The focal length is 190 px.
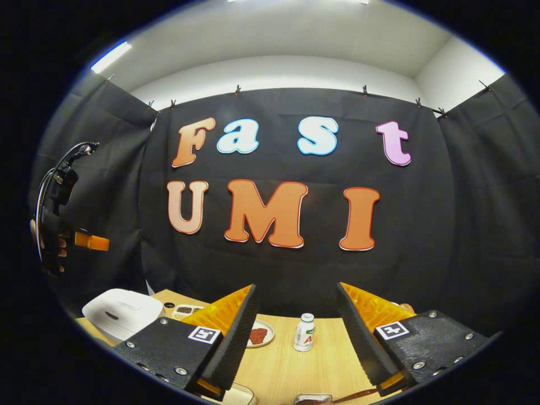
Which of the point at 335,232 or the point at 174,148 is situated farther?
the point at 174,148

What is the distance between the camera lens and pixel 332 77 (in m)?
0.92

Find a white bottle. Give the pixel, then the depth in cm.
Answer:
[304, 332], 38.7 cm

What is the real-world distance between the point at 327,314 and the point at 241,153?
98.8cm

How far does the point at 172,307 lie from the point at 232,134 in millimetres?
1027

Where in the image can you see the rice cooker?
(122, 311)

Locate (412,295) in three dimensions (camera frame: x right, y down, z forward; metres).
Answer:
(0.692, 0.537, 0.569)

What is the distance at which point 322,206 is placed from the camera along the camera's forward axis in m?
0.74

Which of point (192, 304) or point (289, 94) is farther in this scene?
point (289, 94)

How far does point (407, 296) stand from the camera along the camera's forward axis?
1.896ft

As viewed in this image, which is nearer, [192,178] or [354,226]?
[354,226]

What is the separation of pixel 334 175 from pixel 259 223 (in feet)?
1.35

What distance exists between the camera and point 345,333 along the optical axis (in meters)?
0.47

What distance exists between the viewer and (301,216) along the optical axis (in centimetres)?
75.7

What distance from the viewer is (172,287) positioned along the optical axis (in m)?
0.89

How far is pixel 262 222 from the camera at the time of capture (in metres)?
0.78

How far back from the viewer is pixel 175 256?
0.89 meters

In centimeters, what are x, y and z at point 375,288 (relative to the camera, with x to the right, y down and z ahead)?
(48.0, 46.4, 64.4)

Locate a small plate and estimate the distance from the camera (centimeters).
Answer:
(259, 334), 49.4 centimeters

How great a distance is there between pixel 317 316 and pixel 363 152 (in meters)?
0.93
